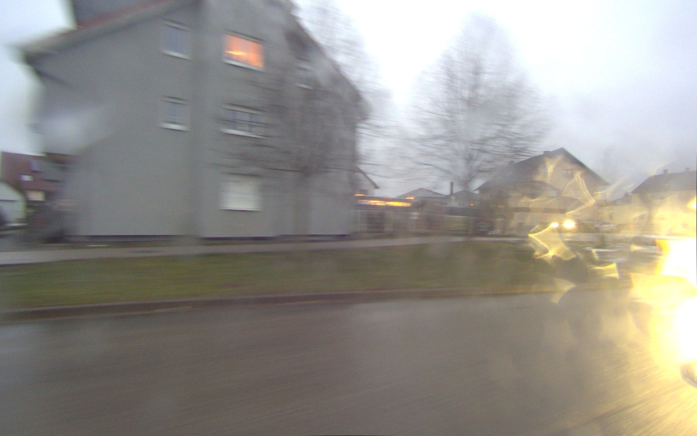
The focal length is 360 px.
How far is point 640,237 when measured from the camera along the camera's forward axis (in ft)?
62.3

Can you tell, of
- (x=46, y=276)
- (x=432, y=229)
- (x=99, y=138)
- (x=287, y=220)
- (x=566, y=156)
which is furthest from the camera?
(x=566, y=156)

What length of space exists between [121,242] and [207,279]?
23.5 ft

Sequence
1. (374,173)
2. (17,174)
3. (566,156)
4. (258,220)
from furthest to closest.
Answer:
(17,174)
(566,156)
(258,220)
(374,173)

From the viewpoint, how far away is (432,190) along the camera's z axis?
13.9 m

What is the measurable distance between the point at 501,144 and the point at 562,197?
47.2 meters

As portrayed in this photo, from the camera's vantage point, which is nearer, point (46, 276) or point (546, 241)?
point (46, 276)

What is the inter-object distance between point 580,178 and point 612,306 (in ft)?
176

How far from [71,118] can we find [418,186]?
12462 millimetres

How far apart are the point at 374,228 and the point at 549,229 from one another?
2910cm

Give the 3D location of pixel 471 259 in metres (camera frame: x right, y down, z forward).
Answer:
(3.70, 1.15, 10.95)

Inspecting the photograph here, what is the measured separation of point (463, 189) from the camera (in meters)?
13.9

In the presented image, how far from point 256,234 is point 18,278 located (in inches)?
343

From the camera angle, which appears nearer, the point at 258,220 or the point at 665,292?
the point at 665,292

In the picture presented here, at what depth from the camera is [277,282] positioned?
742 centimetres

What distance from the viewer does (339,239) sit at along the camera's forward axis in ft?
55.0

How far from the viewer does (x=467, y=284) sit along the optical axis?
25.5ft

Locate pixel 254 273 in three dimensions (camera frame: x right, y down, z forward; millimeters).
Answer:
(-2204, 1147, 8161)

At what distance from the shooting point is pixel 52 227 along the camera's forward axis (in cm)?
1382

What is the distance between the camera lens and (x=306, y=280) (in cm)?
768

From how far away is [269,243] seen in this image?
1451cm

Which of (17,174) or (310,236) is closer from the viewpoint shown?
(310,236)

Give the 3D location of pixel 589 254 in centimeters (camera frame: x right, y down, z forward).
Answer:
(835, 115, 1253)
